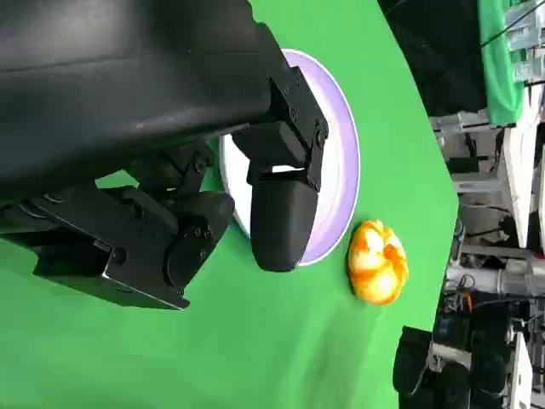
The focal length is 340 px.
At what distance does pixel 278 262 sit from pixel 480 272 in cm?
269.3

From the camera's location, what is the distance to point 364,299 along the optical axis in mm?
408

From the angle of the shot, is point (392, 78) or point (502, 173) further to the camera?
point (502, 173)

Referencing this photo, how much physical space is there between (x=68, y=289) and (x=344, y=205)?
26.9 centimetres

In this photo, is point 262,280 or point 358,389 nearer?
point 262,280

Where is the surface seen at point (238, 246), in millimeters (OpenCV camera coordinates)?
(-32, 34, 281)

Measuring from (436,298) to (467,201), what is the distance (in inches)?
87.04

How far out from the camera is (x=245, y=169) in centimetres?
27.8

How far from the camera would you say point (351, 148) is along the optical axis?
37.6 centimetres

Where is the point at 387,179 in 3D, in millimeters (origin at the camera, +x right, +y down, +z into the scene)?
(159, -38, 486)

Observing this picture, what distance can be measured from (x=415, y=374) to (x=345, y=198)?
18.6cm

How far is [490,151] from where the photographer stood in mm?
2594

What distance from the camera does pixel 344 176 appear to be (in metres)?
0.377

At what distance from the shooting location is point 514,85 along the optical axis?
2.712ft

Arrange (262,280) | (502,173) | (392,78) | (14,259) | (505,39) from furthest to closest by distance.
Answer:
1. (502,173)
2. (505,39)
3. (392,78)
4. (262,280)
5. (14,259)

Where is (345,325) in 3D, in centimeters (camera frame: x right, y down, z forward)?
(8.1, 14.4, 39.9)

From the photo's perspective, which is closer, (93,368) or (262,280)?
(93,368)

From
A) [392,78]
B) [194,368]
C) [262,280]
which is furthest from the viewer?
[392,78]

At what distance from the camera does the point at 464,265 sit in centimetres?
263.6

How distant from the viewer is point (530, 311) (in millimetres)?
2319

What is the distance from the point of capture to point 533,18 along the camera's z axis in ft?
2.368

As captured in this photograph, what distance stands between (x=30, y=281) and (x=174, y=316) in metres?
0.093

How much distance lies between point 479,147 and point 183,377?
9.725 feet
